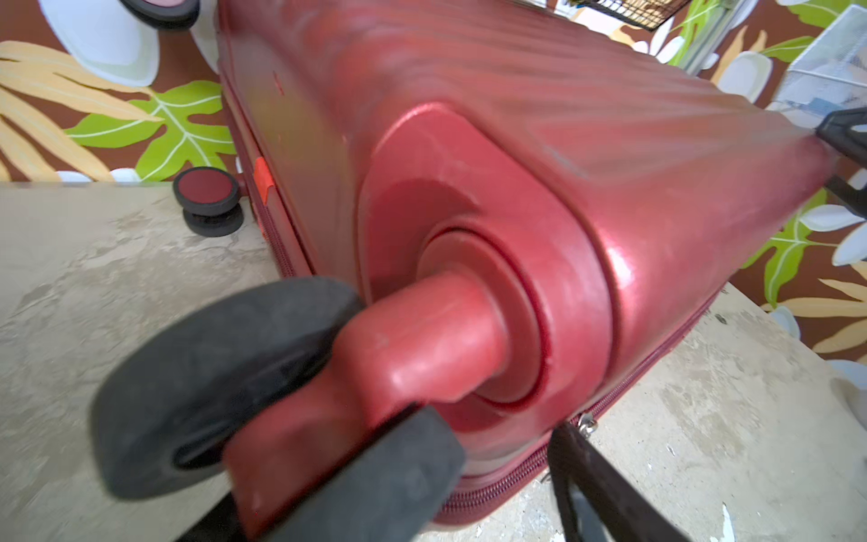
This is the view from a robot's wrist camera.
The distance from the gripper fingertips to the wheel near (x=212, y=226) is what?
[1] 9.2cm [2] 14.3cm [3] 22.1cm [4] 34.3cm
4

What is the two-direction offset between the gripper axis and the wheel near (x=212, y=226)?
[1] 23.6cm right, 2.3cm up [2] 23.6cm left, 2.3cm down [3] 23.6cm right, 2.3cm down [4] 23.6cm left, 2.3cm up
2

